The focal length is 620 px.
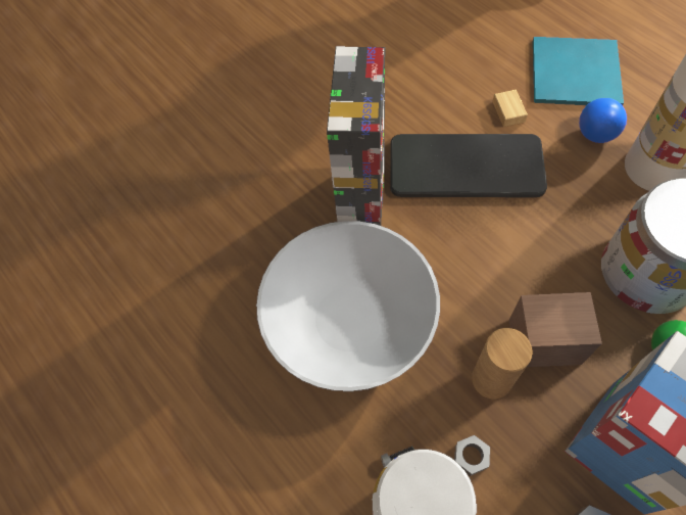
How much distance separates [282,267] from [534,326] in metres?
0.217

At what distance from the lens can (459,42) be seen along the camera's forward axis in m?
0.705

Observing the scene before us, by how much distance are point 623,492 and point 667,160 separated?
0.952ft

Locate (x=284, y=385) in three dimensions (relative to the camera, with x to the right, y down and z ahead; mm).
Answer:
(-51, 110, 536)

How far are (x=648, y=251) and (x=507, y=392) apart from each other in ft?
0.520

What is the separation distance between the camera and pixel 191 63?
0.712 meters

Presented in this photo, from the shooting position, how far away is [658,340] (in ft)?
1.668

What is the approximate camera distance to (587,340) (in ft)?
1.586

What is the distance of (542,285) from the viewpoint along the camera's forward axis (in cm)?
56.5

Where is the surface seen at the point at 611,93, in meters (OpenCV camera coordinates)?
(0.281, -0.171, 0.652)

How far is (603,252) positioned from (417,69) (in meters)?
0.284

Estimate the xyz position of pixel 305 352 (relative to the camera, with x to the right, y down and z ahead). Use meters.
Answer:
(-0.032, 0.081, 0.537)

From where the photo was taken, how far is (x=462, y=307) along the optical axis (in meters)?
0.560

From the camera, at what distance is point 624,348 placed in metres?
0.535

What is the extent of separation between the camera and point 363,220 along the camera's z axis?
0.564 meters

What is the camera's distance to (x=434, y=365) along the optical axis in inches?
21.15
